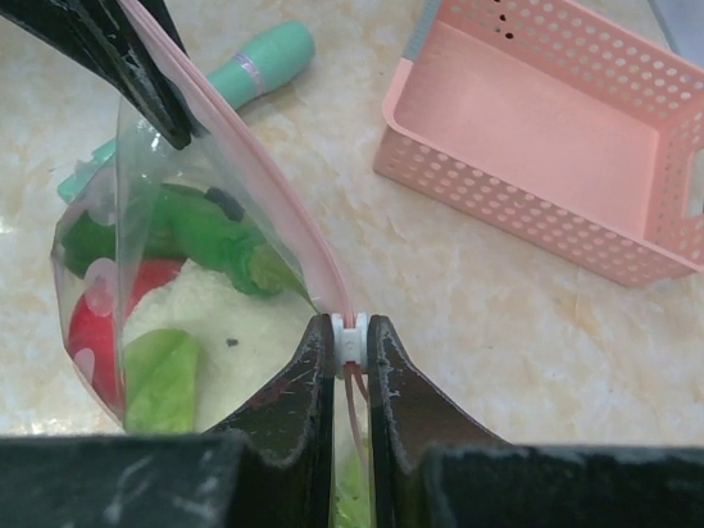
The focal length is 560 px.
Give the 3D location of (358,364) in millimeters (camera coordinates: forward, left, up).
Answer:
(131, -2, -24)

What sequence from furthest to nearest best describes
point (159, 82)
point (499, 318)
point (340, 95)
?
point (340, 95)
point (499, 318)
point (159, 82)

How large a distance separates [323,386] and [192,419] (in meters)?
0.099

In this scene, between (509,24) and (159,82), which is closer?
(159,82)

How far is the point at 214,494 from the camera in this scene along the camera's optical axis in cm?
3.3

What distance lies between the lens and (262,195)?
143mm

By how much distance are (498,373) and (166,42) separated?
384 millimetres

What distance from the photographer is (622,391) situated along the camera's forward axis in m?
0.471

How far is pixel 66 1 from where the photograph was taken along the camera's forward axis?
0.129 m

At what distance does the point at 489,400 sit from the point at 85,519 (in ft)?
1.442

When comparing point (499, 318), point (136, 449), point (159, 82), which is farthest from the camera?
point (499, 318)

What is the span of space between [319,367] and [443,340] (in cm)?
35.3

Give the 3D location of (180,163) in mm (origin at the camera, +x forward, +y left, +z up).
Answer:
(162, 50, 29)

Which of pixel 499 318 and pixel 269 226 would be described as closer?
pixel 269 226

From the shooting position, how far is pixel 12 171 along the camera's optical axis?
1.368ft

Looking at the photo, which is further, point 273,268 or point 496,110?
point 496,110

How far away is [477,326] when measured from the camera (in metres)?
0.459

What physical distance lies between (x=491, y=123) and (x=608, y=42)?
0.130 m

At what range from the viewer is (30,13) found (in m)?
0.155

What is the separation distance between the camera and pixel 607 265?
478 millimetres

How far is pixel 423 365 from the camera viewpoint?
439 mm

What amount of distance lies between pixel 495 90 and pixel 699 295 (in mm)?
281

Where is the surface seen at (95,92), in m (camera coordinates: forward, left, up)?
(0.450, 0.207, 0.138)
